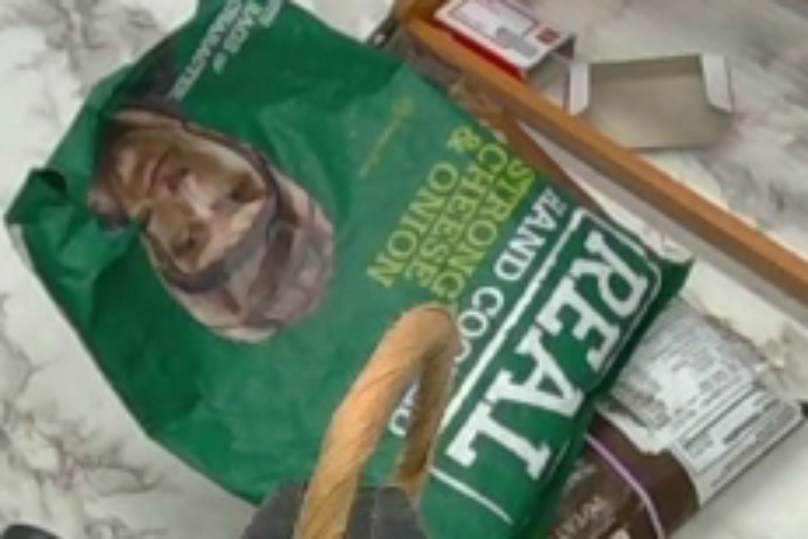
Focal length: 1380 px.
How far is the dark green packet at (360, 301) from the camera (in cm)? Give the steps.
Real size ~ 22.3 cm
Edges: (66, 132), (584, 431)
Apparent size = sqrt((584 - 66)**2 + (431 - 132)**2) = 598 px
Distance = focal length * real size / apparent size = 1380 * 22.3 / 598 = 51.5 cm
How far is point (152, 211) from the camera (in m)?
0.522
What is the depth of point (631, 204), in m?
0.665
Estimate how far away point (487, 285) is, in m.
0.529
